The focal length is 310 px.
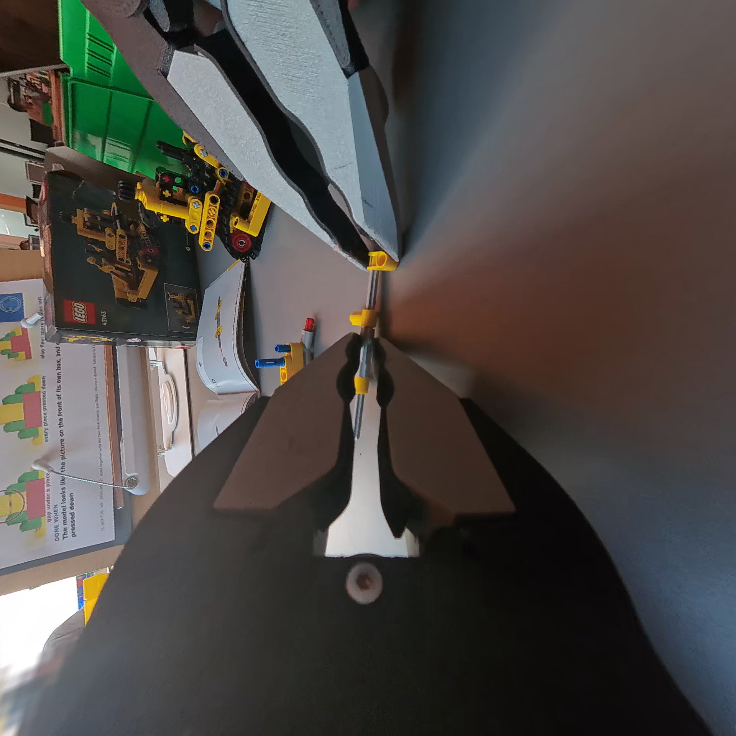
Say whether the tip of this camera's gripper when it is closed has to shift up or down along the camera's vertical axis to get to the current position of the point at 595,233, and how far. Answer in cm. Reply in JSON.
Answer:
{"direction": "up", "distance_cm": 2.4}

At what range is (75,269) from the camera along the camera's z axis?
26.7cm

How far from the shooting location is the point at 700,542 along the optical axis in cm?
7.8

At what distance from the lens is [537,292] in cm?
10.2

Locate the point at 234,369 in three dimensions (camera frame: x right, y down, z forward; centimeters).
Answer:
(-11.1, 0.1, 25.6)

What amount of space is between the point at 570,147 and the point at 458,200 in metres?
0.038

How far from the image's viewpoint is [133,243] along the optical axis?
1.010 feet

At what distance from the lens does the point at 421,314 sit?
0.446 ft

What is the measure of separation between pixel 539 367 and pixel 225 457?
98mm

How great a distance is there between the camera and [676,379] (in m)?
0.079

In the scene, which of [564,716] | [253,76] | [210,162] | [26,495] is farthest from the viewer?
[26,495]

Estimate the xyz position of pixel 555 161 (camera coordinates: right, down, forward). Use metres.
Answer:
(0.059, -0.064, 0.097)

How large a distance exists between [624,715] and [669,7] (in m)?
0.145

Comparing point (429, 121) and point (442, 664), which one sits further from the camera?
point (429, 121)

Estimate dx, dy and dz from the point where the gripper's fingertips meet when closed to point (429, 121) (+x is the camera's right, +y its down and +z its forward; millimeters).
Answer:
(26, -87, -24)

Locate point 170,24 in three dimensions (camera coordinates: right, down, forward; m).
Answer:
(-0.063, -0.111, 0.099)

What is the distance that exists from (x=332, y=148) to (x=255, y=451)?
0.336 ft

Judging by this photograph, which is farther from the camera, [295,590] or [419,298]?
[419,298]

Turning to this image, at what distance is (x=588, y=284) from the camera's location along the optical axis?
0.092m

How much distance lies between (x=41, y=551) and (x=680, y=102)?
0.500m

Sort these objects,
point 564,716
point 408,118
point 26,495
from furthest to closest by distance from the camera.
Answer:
point 26,495, point 408,118, point 564,716

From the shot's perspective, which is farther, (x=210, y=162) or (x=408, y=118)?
(x=210, y=162)

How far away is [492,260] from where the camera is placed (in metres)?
0.112

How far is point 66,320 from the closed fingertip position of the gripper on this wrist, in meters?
0.270

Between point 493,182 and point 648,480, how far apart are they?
0.106 meters

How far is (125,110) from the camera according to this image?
269mm

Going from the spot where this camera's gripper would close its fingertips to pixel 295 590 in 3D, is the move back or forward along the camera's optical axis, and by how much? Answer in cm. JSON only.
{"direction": "back", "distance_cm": 10.3}
